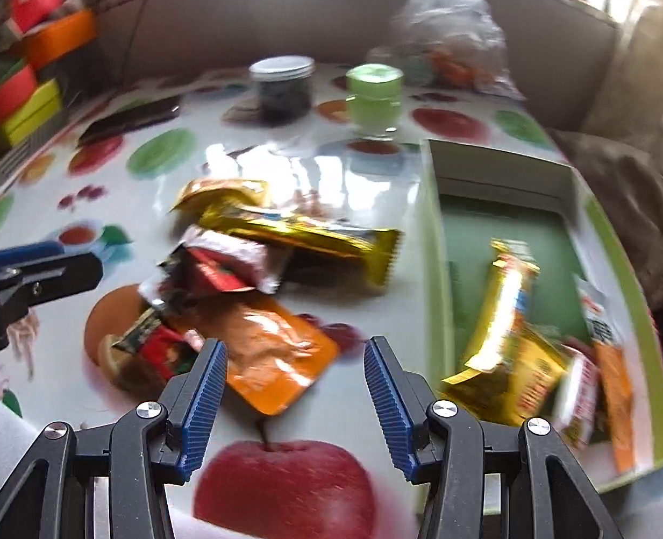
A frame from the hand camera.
(1) Tell me the distance from the viewpoint to the surface at (303, 80).
Solution: 32.2 cm
(2) Of the surface at (322, 63) and the surface at (37, 340), is the latter farther from the camera? True or false?
Solution: false
(3) Could you work out the distance between the surface at (37, 340) and the surface at (79, 173)?
Solution: 23.1 cm
(4) What's the range from the camera to the surface at (383, 208)?
Solution: 23.9 cm
(5) If I'm looking through this camera, how far away is the surface at (358, 426)?
Solution: 14.3 cm
(6) How distant is the surface at (383, 208) from the surface at (208, 526)?
Solution: 22.5 cm
(7) Estimate the camera's range to the surface at (79, 173).
Solution: 29.3 cm
(8) How far away from the viewer does the surface at (208, 526) sit?
Solution: 10.4 cm
